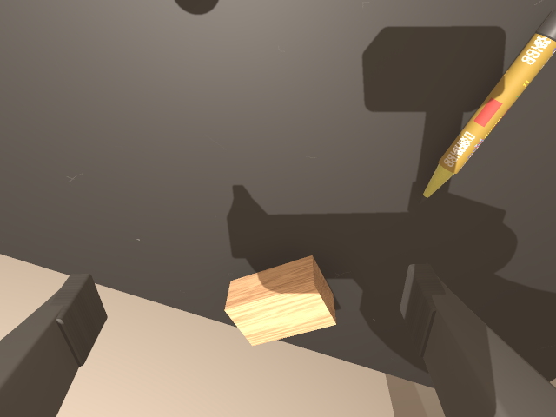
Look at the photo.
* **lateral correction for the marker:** right 14.8 centimetres
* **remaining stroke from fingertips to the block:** 13.0 centimetres
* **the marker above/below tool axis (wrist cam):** up 2.5 centimetres
